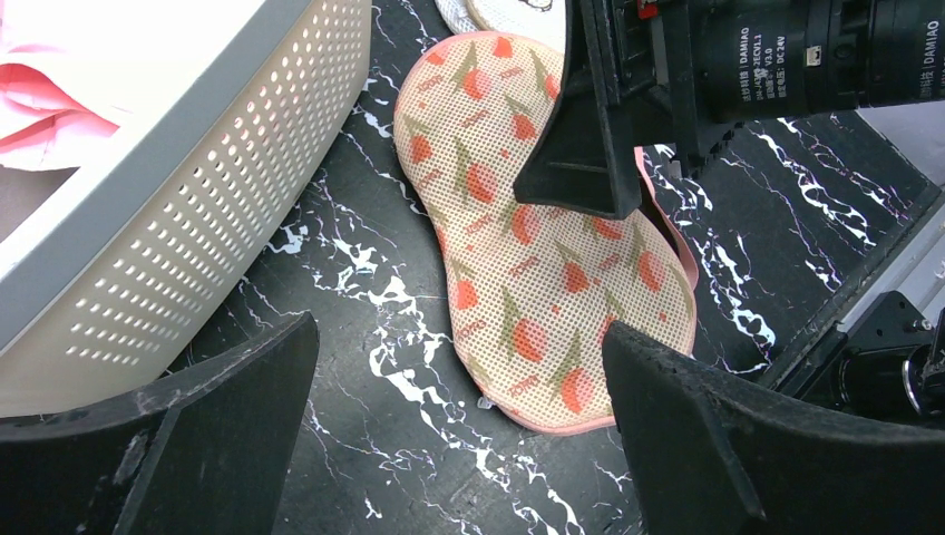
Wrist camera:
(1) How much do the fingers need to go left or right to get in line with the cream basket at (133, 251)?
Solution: left: 14.0 centimetres
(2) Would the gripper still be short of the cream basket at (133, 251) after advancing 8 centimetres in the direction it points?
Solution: no
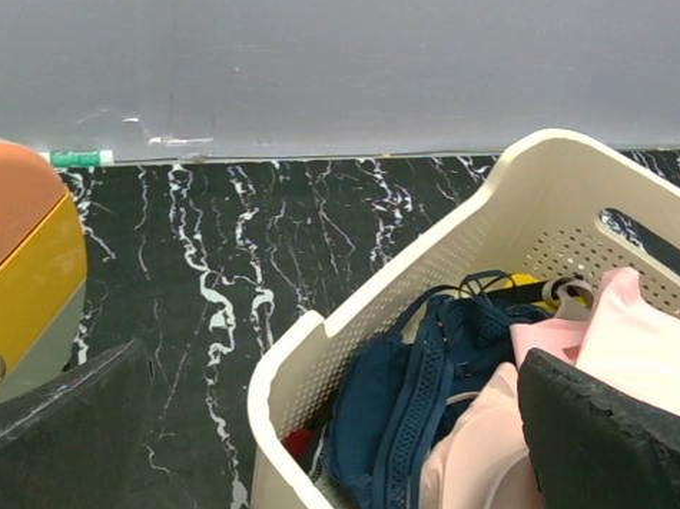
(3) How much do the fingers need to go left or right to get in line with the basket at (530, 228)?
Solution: right: 16.6 centimetres
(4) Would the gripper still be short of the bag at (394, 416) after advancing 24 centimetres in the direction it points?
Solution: no
